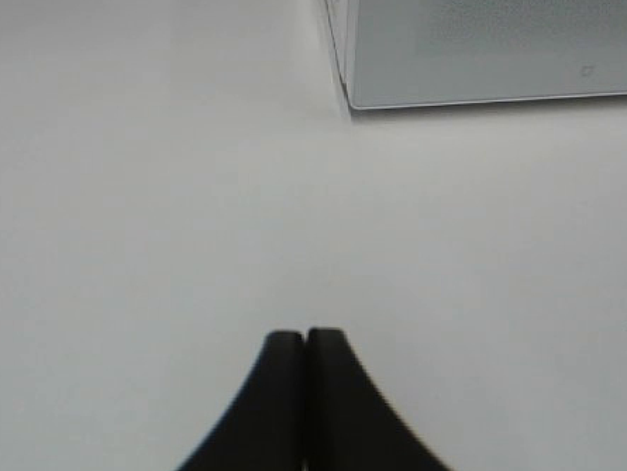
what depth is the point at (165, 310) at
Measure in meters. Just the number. 0.431
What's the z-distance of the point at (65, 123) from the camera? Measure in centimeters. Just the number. 54.1
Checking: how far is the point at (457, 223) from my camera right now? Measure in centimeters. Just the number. 47.7
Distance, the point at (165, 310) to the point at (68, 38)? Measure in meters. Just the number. 0.313
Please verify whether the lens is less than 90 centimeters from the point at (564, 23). Yes.
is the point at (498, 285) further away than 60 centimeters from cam No.
